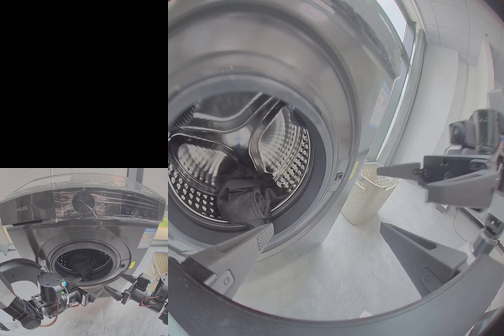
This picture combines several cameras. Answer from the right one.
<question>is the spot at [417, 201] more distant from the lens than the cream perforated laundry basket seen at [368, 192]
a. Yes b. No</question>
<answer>a.</answer>
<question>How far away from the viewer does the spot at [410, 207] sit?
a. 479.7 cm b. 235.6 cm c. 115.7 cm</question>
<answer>c.</answer>
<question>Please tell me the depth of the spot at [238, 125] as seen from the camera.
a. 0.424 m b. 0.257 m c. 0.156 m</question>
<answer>b.</answer>
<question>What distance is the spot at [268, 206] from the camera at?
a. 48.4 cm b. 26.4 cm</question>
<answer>b.</answer>
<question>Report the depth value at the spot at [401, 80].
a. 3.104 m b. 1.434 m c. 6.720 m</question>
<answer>b.</answer>
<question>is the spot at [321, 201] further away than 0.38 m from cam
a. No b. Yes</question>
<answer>a.</answer>
